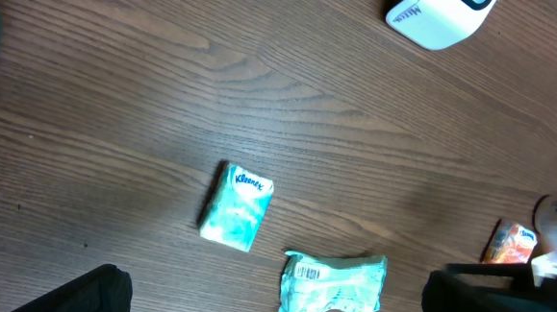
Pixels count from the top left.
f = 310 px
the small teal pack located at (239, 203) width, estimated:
0.05 meters
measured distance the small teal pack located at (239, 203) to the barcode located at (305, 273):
0.11 meters
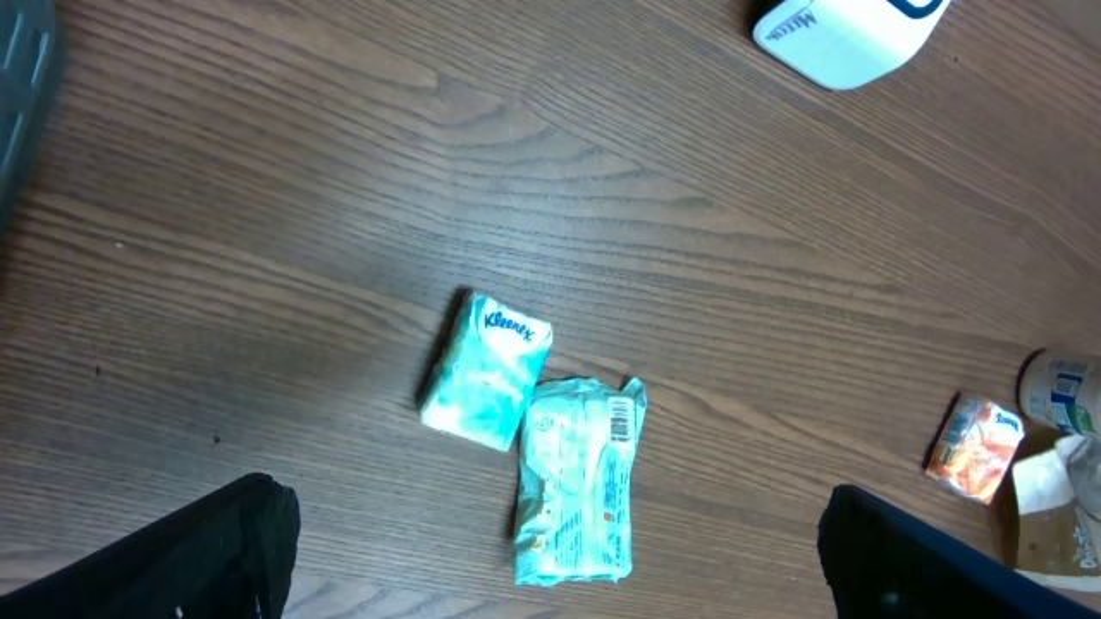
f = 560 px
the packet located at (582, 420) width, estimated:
0.06 meters
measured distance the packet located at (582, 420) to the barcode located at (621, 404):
0.03 meters
